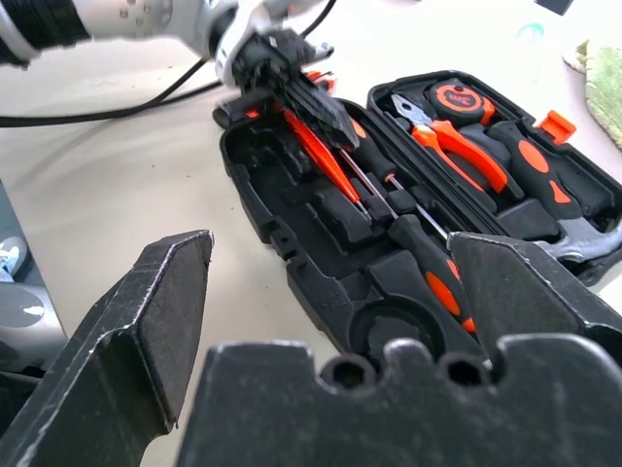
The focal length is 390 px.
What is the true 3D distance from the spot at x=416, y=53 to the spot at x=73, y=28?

35.4 centimeters.

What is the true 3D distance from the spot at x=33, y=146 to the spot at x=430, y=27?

46.7 centimeters.

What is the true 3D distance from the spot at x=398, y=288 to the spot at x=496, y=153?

17.1 centimeters.

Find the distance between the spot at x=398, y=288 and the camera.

24.1 centimeters.

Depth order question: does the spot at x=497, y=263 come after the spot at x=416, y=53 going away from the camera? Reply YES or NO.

NO.

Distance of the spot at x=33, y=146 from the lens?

30.4 centimeters.

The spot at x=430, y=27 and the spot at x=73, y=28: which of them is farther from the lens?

The spot at x=430, y=27.

